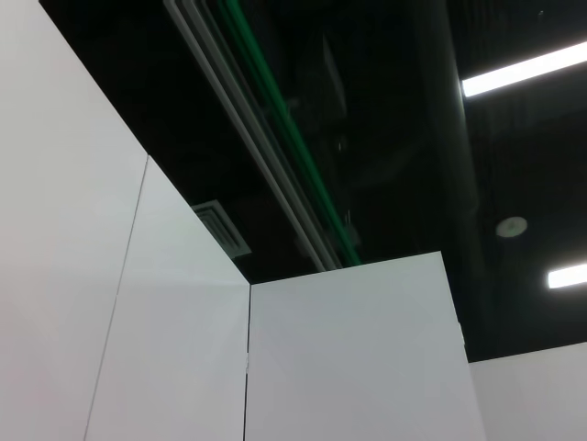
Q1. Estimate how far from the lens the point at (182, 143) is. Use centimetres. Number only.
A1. 276.7

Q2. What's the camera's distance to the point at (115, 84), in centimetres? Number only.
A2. 245.0

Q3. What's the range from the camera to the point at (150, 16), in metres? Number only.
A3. 2.216

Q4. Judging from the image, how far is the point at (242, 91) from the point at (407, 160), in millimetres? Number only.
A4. 1148

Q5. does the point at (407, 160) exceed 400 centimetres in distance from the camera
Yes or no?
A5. no

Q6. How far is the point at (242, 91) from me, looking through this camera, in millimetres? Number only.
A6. 2591

